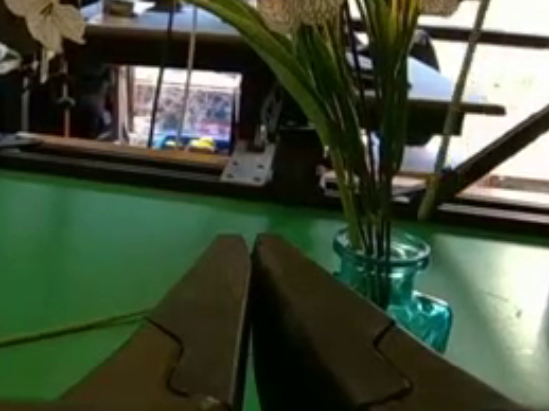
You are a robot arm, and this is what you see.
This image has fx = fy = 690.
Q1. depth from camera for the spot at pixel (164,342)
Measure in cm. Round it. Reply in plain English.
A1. The spot at pixel (164,342) sits 7 cm from the camera.

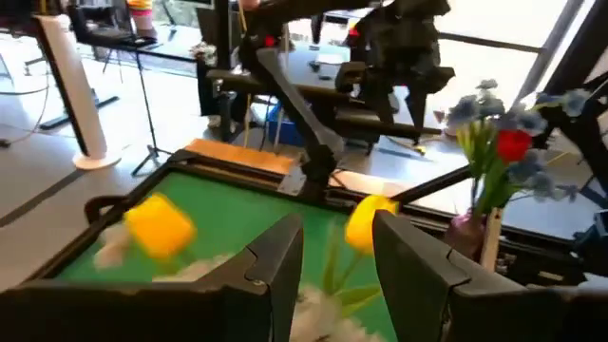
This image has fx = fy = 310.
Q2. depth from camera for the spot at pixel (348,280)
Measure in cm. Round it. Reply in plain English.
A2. The spot at pixel (348,280) sits 56 cm from the camera.

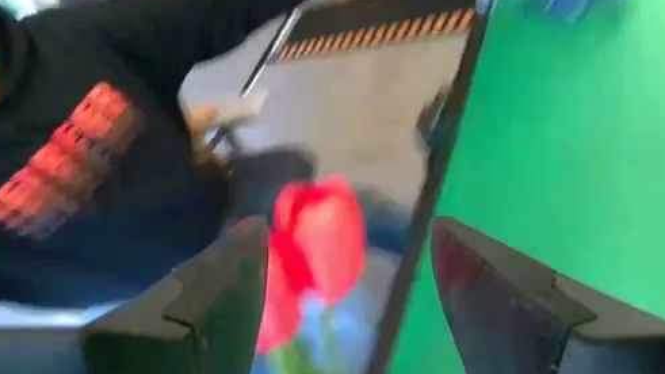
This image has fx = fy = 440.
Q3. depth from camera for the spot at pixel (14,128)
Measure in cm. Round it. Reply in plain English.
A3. The spot at pixel (14,128) sits 50 cm from the camera.

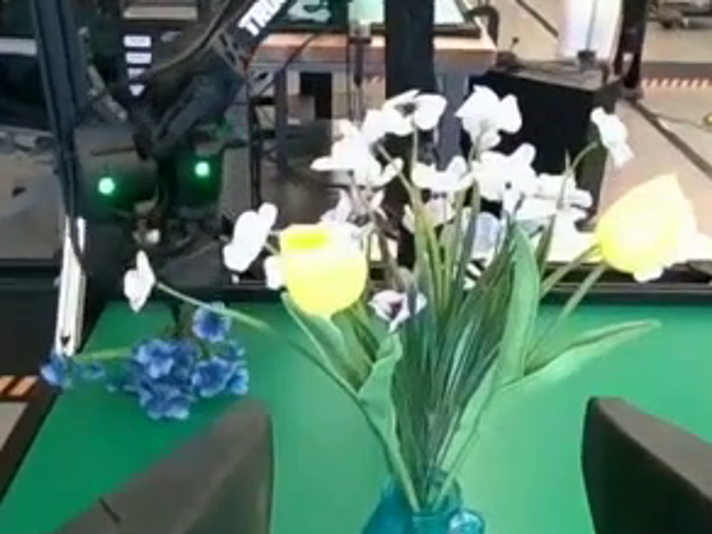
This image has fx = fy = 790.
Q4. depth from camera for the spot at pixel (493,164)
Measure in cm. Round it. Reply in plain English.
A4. The spot at pixel (493,164) sits 39 cm from the camera.

